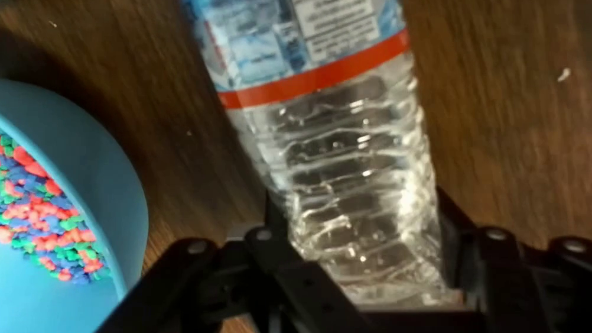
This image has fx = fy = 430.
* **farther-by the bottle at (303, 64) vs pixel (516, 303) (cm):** 2.0
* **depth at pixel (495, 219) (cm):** 18.2
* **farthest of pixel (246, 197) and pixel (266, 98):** pixel (246, 197)
